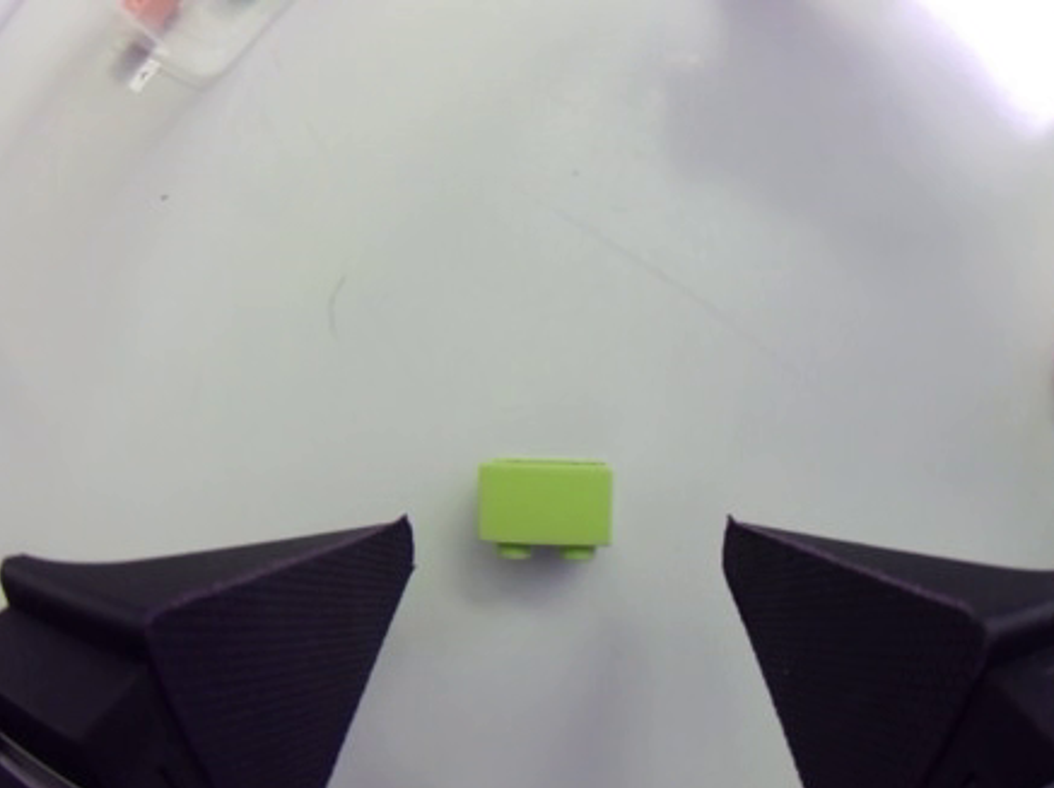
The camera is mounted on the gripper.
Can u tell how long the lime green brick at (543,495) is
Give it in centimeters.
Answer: 3.1 cm
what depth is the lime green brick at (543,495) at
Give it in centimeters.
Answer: 12.7 cm
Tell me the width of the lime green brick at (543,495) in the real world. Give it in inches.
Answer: 0.8 in
